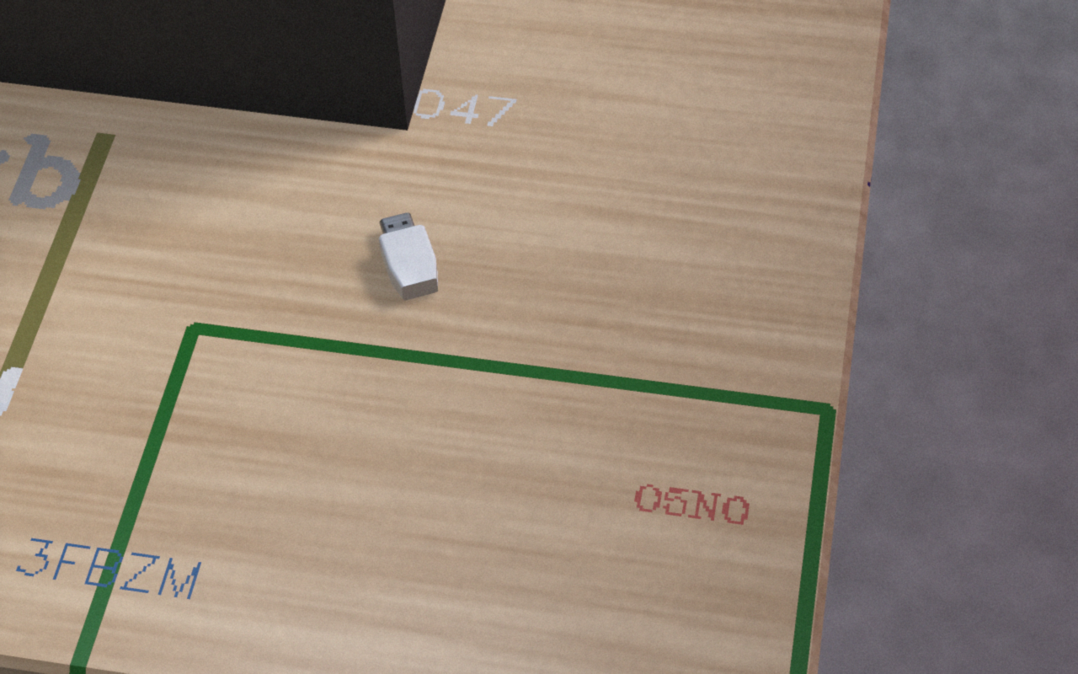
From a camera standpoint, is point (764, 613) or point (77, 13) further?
point (77, 13)

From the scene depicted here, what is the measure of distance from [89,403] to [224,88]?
0.099 metres

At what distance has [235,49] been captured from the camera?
0.539m

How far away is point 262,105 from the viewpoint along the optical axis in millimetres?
555

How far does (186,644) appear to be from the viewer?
18.21 inches

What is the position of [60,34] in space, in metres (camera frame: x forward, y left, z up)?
(0.546, 0.125, 0.079)

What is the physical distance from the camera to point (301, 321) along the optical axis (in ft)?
1.691

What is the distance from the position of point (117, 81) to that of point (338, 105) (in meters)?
0.061

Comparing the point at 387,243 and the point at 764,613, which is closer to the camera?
the point at 764,613

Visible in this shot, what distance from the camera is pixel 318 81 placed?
543 millimetres

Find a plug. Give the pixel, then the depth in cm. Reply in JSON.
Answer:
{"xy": [408, 257], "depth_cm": 51.7}

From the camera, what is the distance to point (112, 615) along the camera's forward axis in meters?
0.467

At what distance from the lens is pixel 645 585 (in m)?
0.468

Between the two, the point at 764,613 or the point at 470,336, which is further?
the point at 470,336

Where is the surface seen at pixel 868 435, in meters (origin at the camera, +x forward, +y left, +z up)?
(1.432, -0.226, -0.067)

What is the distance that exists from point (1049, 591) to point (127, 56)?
949mm

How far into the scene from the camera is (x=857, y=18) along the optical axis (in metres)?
0.573

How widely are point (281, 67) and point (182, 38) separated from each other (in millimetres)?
26
